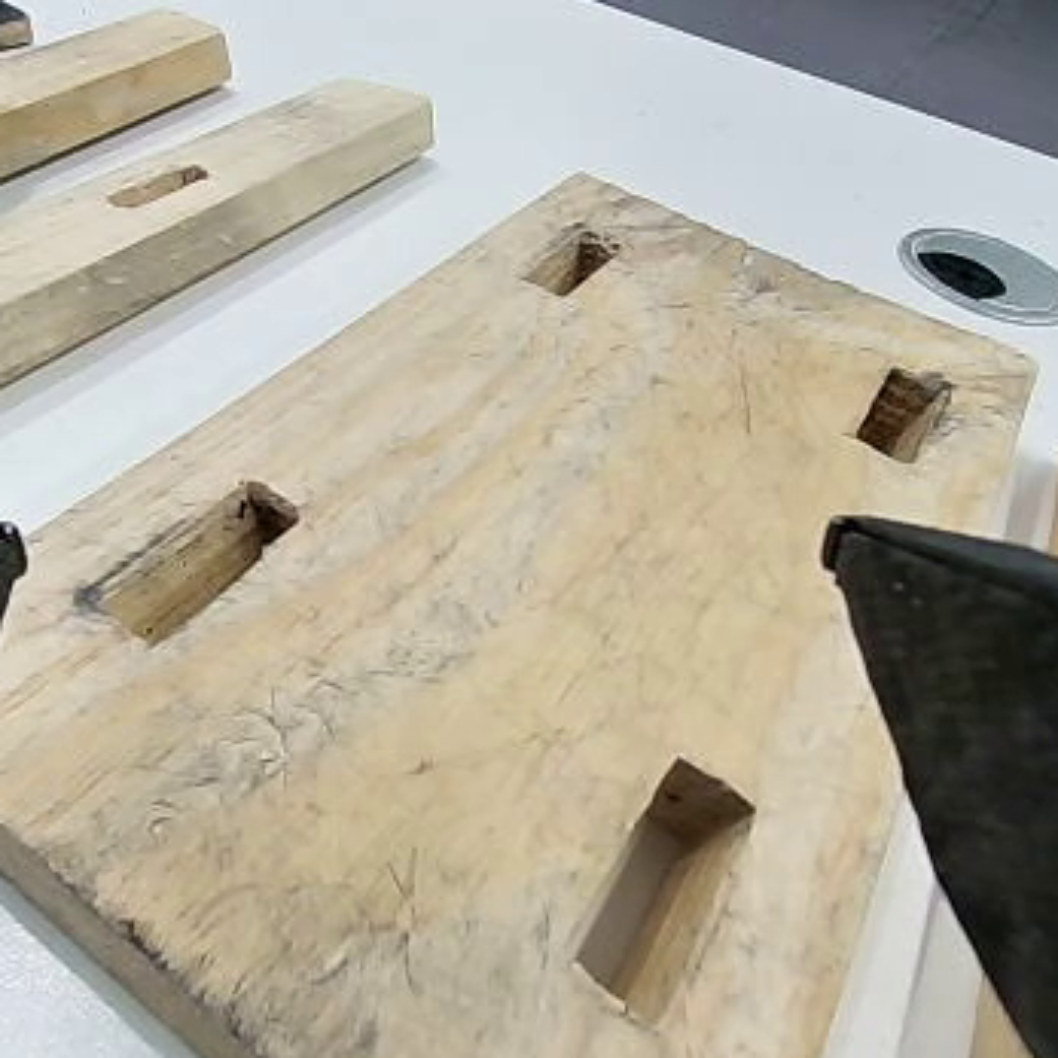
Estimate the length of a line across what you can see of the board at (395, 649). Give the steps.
Physical span ≈ 14.1 cm
Edge pixels: (41, 535), (891, 810)
Span in the image = √((891 − 41)² + (810 − 535)²) = 893 px
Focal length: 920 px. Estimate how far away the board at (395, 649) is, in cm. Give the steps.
Depth = focal length × physical span ÷ span in the image = 920 × 14.1 ÷ 893 = 14.5 cm
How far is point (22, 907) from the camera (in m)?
0.135
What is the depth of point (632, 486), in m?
0.183
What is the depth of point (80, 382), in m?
0.222
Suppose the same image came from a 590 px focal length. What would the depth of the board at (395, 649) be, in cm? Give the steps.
Depth = focal length × physical span ÷ span in the image = 590 × 14.1 ÷ 893 = 9.3 cm
